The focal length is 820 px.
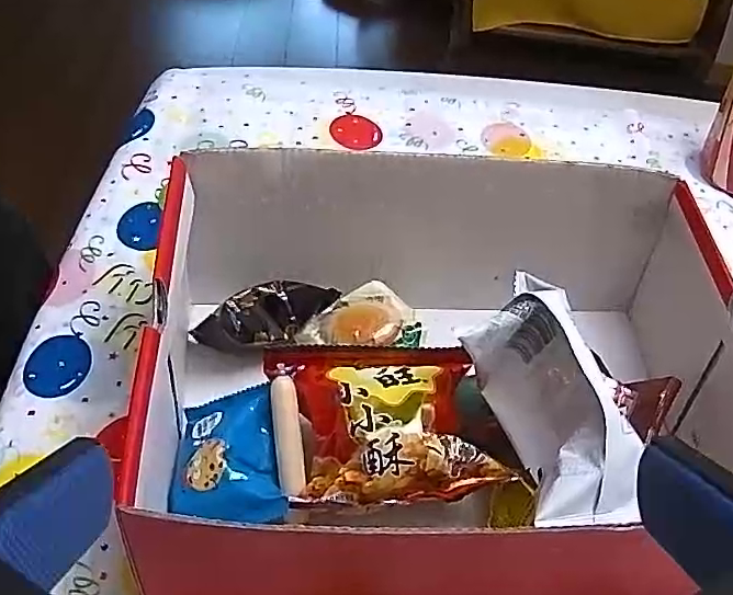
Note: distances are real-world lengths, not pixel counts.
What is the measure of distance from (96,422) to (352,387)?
14.4 cm

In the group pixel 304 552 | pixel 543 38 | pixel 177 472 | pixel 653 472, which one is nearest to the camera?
pixel 653 472

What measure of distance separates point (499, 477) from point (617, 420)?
0.068m

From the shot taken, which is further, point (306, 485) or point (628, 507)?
point (306, 485)

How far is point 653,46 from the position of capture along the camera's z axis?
2144 millimetres

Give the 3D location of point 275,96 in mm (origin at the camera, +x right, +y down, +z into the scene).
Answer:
(-74, -163, 655)

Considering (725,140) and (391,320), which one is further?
(725,140)

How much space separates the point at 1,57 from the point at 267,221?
1.988 meters

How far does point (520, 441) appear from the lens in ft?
1.218

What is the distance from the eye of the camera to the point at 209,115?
628 mm

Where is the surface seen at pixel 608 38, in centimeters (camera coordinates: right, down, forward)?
(67.0, -71.1, 212.7)

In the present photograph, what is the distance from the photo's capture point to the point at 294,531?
275 mm

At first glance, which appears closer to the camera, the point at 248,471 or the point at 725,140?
the point at 248,471

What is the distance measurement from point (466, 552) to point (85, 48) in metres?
2.167

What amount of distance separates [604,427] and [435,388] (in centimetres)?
8.5

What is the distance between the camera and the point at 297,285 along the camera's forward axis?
17.35 inches

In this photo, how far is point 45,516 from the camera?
0.370 ft

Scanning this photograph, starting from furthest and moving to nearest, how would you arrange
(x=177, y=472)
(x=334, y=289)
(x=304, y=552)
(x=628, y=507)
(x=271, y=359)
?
(x=334, y=289) → (x=271, y=359) → (x=177, y=472) → (x=628, y=507) → (x=304, y=552)

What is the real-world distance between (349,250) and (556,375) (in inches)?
6.23

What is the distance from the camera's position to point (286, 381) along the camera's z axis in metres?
0.383

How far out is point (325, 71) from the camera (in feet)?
2.263

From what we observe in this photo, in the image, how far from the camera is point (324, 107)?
2.139ft

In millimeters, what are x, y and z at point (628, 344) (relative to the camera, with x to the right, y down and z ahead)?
(162, 30, 492)
